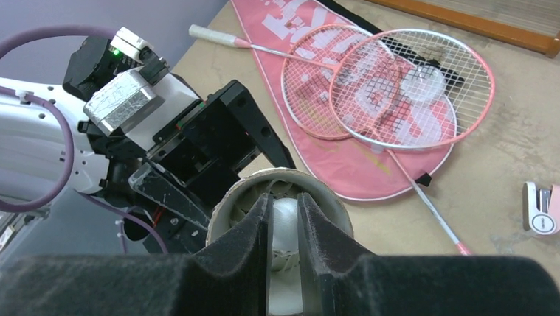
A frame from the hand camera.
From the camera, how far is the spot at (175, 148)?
26.0 centimeters, roughly.
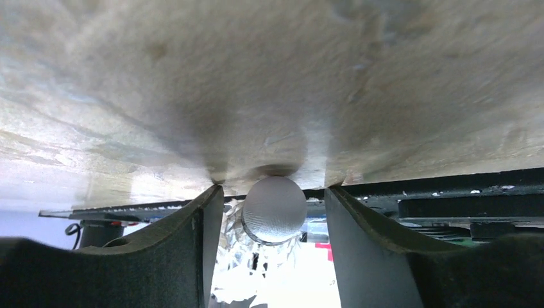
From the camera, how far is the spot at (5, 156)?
10.5 centimeters, roughly.
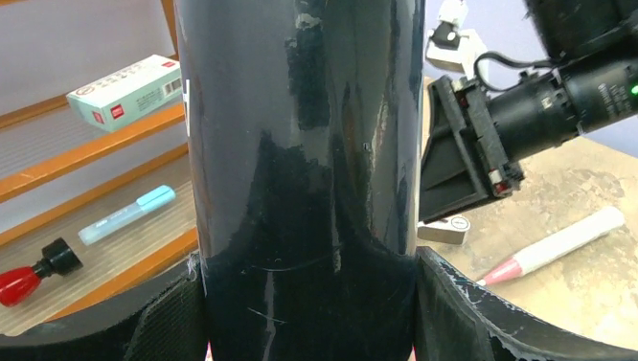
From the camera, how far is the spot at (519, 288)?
44.1 centimeters, roughly.
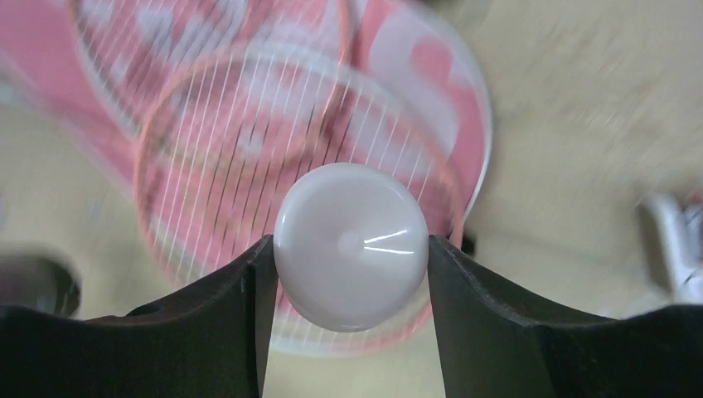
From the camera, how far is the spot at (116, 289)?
31.7 centimeters, roughly.
